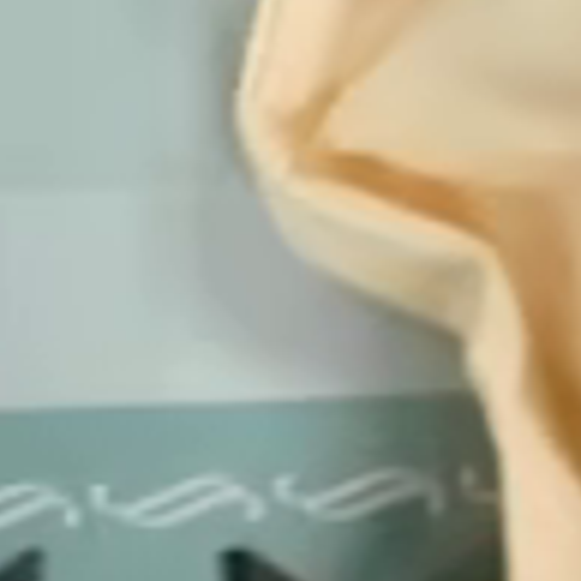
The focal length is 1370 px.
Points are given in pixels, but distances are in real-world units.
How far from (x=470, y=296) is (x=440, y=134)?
0.098 feet

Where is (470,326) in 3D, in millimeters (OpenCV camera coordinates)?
(32, 7, 257)

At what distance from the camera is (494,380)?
251 millimetres

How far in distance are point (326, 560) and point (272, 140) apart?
0.086 m

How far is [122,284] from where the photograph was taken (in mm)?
256

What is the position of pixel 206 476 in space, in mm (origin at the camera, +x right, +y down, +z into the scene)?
(-16, 36, 267)

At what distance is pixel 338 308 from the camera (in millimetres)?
263

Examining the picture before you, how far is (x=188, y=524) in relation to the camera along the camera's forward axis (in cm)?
26.8

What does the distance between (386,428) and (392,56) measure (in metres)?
0.073

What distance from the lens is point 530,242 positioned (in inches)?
10.17

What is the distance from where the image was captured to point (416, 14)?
0.241 meters

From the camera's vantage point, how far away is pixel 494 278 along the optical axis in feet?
0.811

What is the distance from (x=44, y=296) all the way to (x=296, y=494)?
6.3 cm

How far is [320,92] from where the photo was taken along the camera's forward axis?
0.246 meters

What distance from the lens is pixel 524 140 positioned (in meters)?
0.249

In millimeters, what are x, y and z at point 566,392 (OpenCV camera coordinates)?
(50, 19, 261)

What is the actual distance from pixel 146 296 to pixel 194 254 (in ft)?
0.039

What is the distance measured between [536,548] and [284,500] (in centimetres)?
4.8
